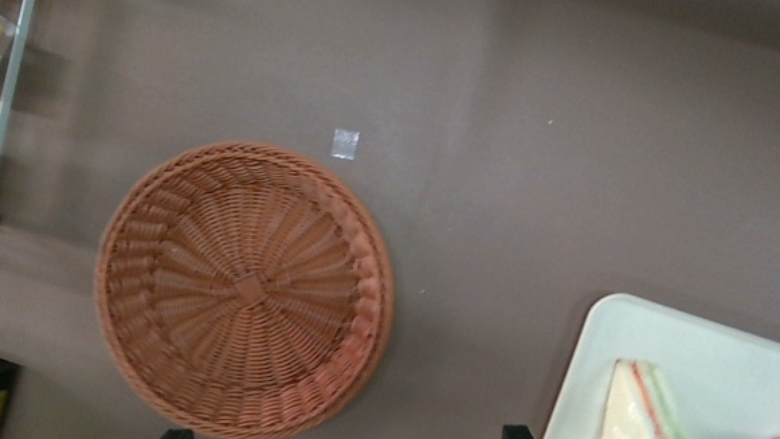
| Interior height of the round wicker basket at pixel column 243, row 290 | 4.4 centimeters |
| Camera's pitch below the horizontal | 89° |
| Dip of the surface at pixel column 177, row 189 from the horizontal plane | 57° |
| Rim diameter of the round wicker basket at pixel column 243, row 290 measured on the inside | 27.4 centimeters |
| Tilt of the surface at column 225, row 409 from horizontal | 56° |
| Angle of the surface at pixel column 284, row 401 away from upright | 38° |
